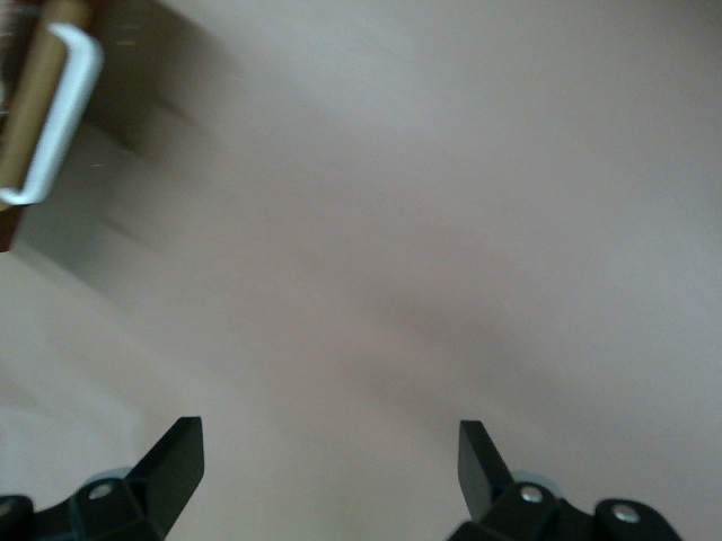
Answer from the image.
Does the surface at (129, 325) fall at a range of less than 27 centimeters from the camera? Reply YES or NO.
NO

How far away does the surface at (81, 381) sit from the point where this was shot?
Roughly 62.0 centimeters from the viewpoint.

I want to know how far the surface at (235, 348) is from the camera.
The surface at (235, 348) sits about 56.9 centimeters away.

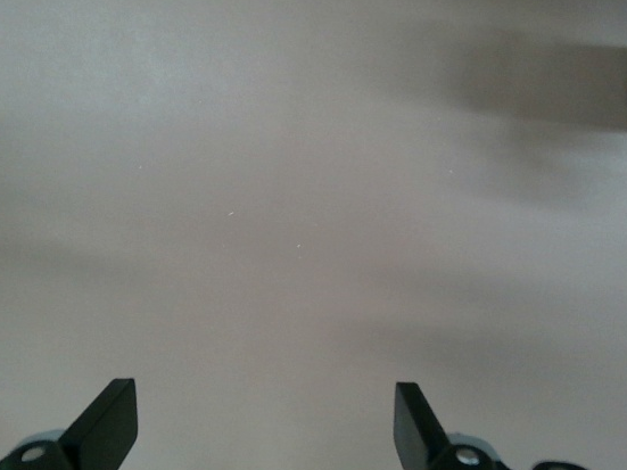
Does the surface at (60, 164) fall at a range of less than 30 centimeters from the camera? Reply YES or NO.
NO

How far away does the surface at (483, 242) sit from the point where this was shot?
Roughly 58.0 centimeters from the viewpoint.

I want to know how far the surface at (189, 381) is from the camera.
The surface at (189, 381) sits about 61.8 centimeters away.

